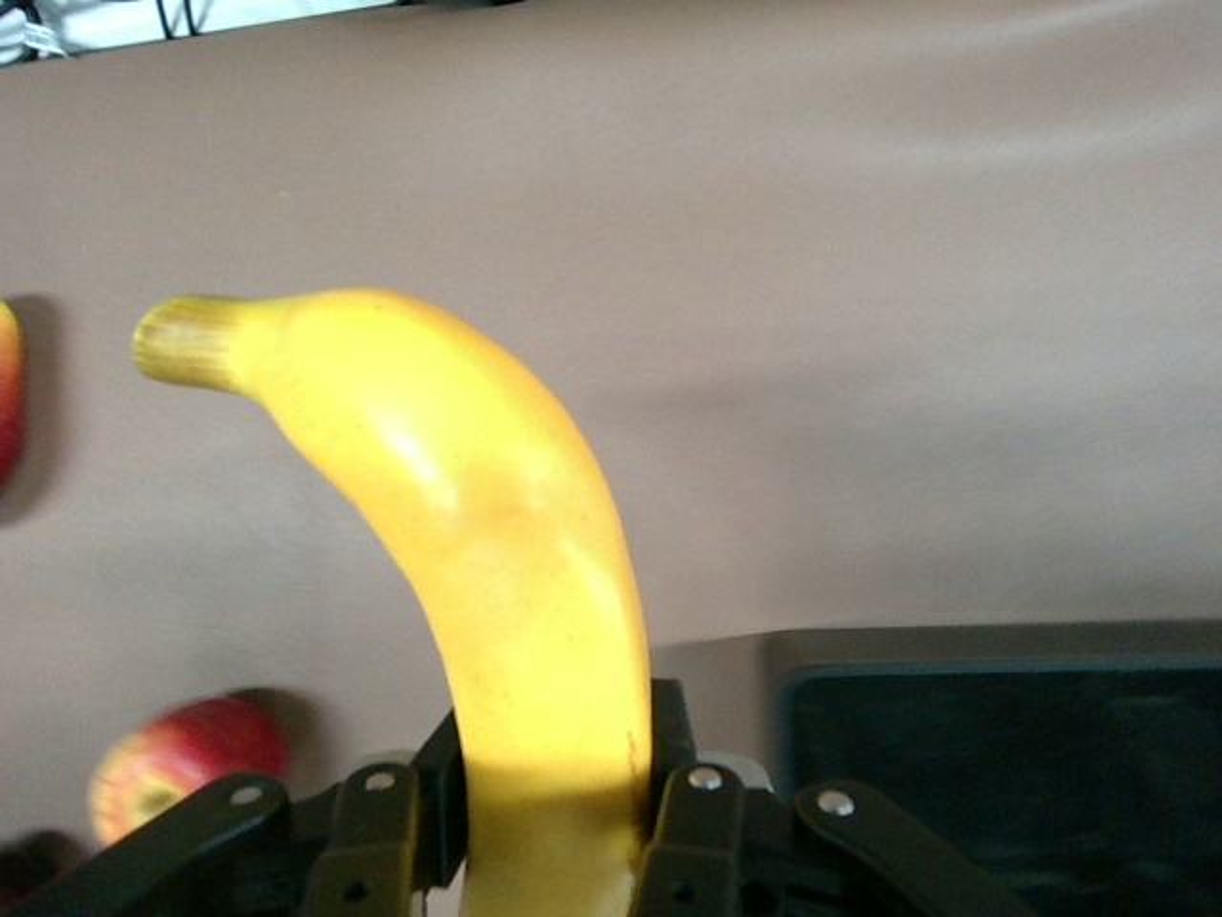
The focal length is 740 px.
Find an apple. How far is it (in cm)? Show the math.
Position in the image: (10, 333)
Edge pixels: (12, 312), (12, 469)
Apparent size = 469 - 312 = 157 px
Real size: about 7.8 cm
Depth = focal length * real size / apparent size = 740 * 7.8 / 157 = 36.8 cm
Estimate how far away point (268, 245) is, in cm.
37.7
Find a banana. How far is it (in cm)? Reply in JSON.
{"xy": [464, 463], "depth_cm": 11.1}
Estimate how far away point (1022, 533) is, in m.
0.35
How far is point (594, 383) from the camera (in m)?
0.37
